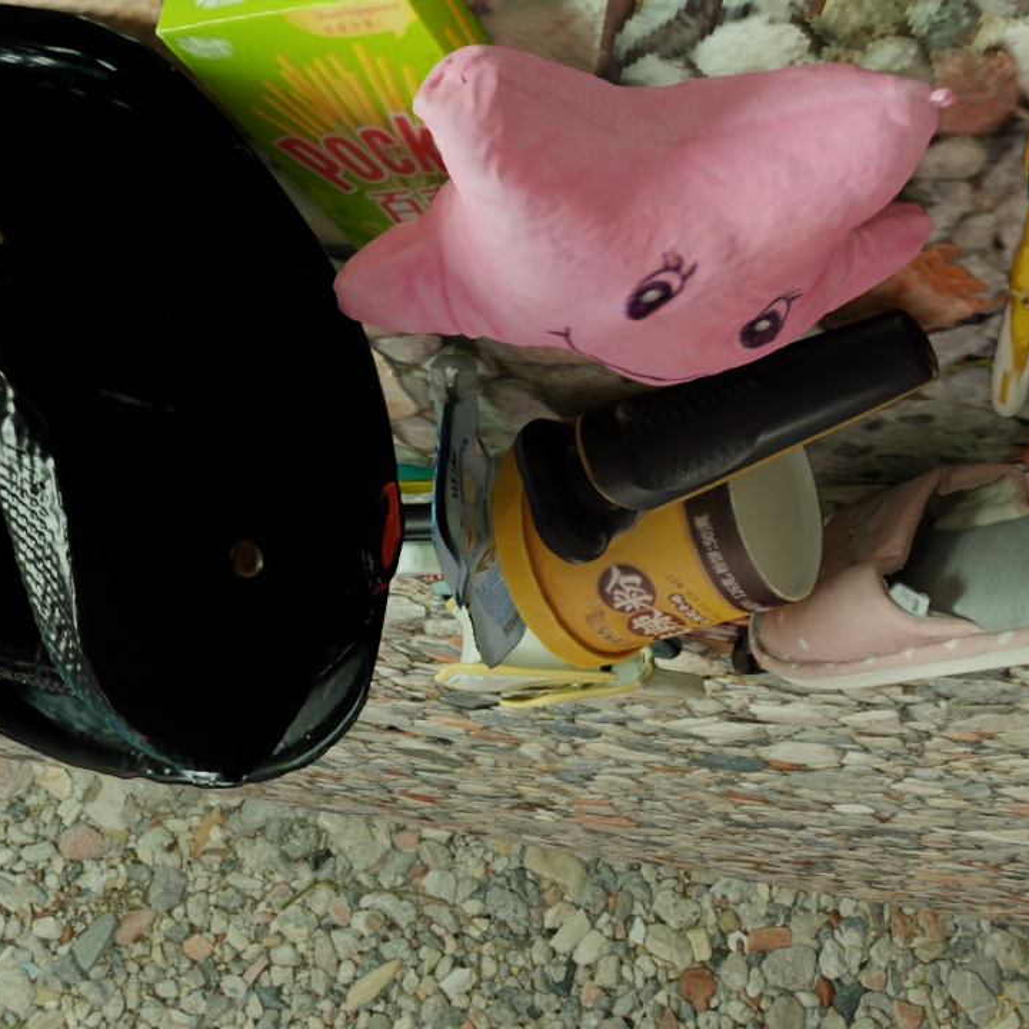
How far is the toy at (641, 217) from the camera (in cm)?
38.6
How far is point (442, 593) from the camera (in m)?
0.879
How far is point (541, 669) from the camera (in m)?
0.797
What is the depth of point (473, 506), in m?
0.616
